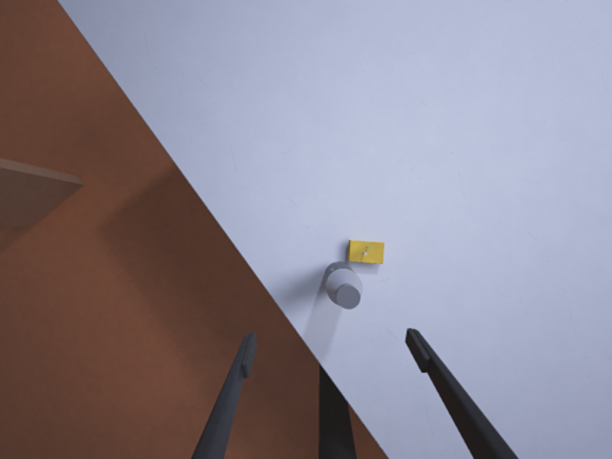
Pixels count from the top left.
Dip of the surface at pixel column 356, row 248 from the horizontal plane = 0°
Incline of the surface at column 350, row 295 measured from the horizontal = 0°
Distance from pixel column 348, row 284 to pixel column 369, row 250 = 14.4 centimetres
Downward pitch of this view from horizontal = 86°
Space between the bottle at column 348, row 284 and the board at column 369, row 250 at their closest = 0.7 centimetres
